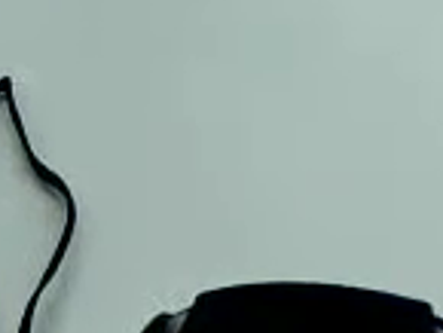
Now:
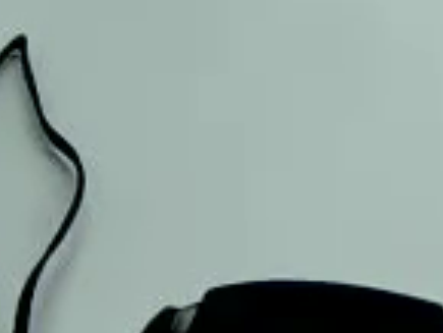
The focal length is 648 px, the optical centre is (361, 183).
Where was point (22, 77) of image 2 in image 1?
[10, 117]
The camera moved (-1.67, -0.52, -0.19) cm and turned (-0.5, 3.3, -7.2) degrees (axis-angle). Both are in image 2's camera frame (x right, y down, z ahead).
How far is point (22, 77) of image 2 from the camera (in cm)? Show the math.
In image 1: (10, 117)
Lens distortion: too large to triangulate
Depth ≈ 21.8 cm
